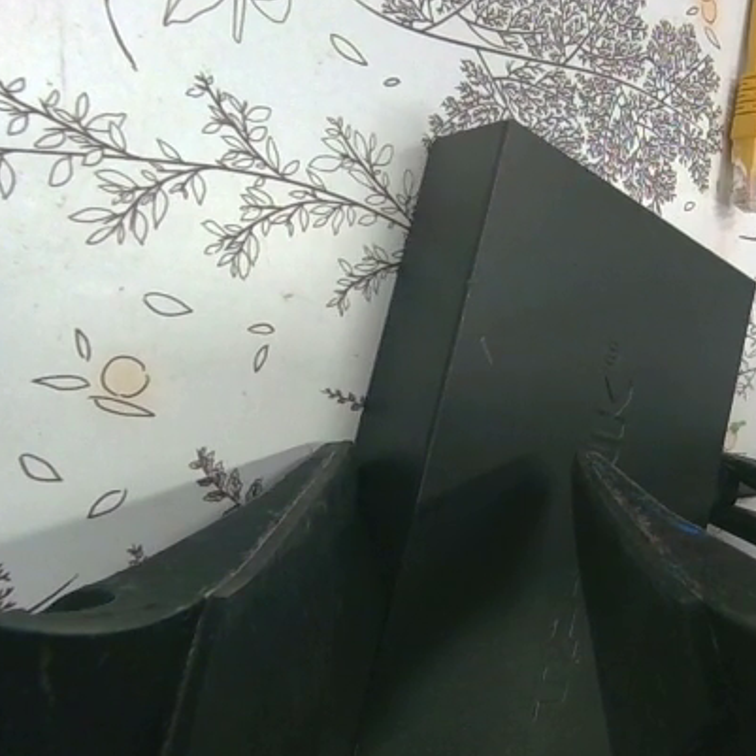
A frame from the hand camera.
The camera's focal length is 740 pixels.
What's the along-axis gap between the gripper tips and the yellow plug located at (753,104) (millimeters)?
136 millimeters
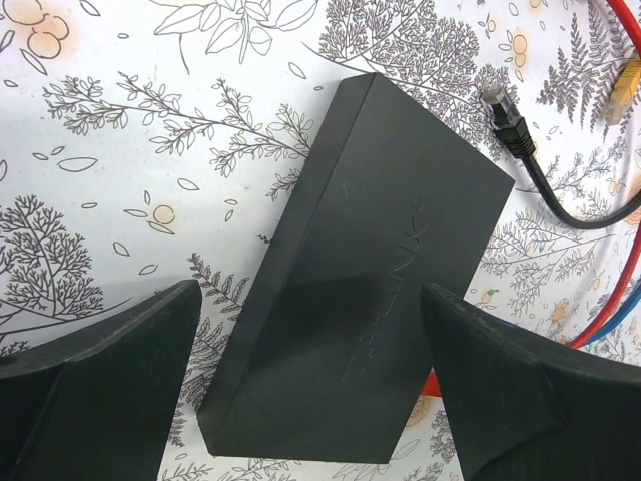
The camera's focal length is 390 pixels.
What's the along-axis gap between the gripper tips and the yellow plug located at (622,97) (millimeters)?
156 millimeters
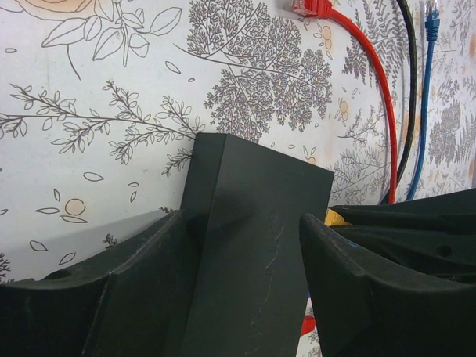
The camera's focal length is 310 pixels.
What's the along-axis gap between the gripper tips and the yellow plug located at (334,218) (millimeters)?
51 millimeters
